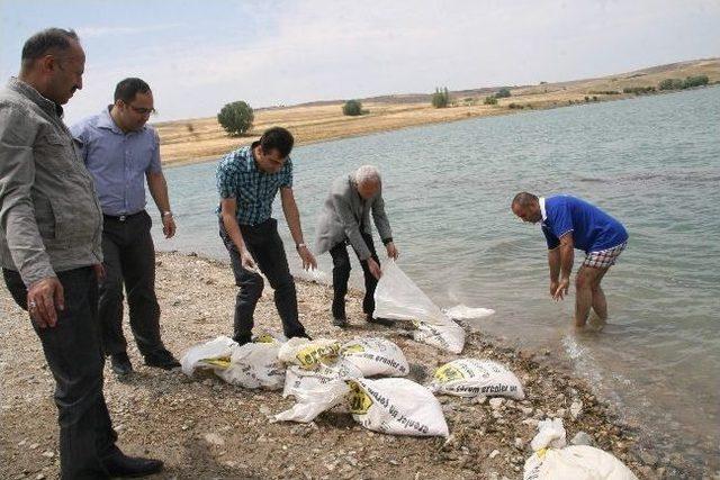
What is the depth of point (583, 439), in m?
3.537
